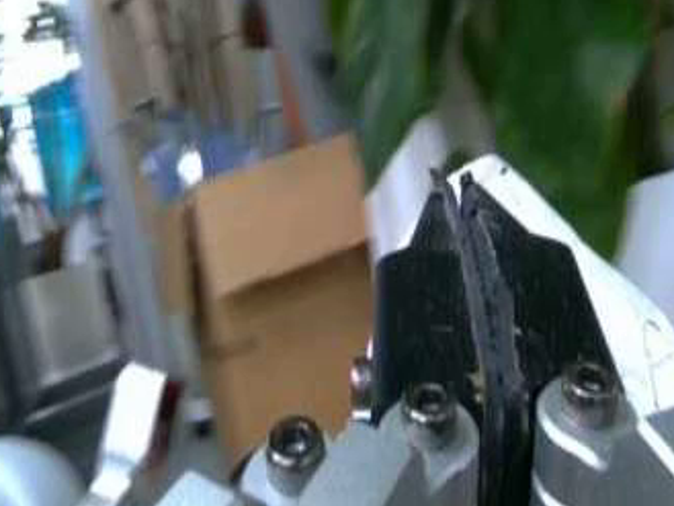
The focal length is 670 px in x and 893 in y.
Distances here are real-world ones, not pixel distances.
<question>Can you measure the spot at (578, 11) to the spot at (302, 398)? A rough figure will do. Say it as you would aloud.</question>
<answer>eighty-five centimetres</answer>
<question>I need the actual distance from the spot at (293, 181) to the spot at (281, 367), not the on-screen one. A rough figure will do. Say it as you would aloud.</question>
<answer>twenty-seven centimetres</answer>
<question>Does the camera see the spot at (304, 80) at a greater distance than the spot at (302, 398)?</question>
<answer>yes</answer>
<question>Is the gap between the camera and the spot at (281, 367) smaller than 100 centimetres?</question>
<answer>no</answer>
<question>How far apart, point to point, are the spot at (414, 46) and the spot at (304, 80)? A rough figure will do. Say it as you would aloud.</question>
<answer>eighty-seven centimetres</answer>
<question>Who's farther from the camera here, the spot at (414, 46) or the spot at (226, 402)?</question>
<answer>the spot at (226, 402)</answer>
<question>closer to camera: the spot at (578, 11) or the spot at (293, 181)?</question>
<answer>the spot at (578, 11)</answer>
